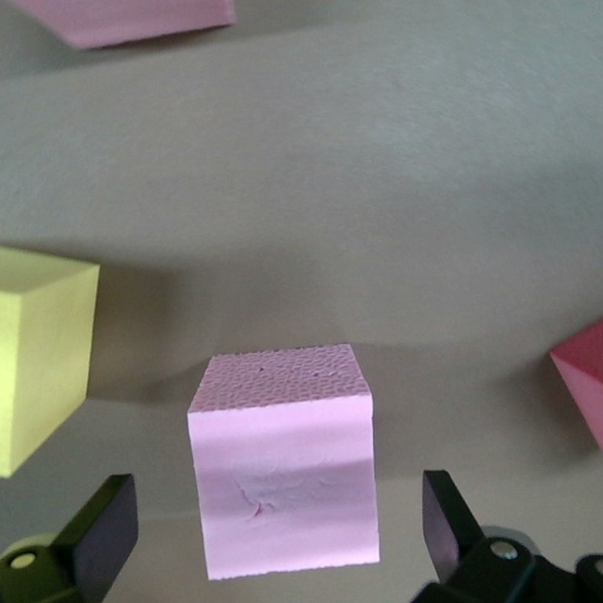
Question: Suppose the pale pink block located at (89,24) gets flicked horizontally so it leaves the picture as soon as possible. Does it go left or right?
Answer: left

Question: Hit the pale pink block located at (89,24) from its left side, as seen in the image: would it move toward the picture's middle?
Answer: yes

